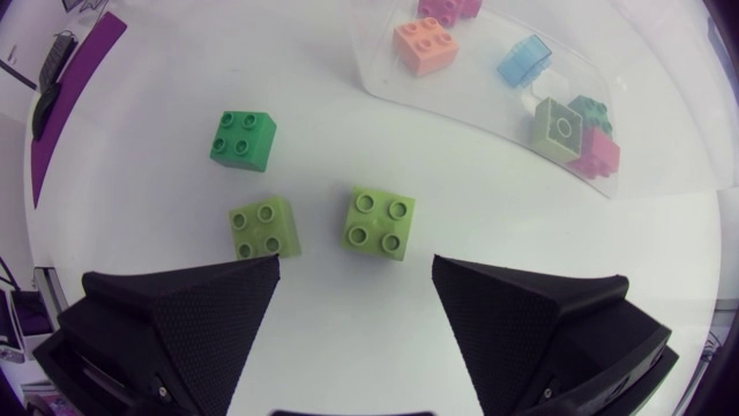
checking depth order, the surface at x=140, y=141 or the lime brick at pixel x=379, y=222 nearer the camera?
the lime brick at pixel x=379, y=222
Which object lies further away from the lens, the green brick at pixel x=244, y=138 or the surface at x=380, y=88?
the surface at x=380, y=88
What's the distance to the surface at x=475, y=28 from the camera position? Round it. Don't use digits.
seventeen centimetres
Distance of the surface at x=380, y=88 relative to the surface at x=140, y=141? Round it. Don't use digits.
twenty centimetres
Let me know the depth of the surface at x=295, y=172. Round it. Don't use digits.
fifteen centimetres
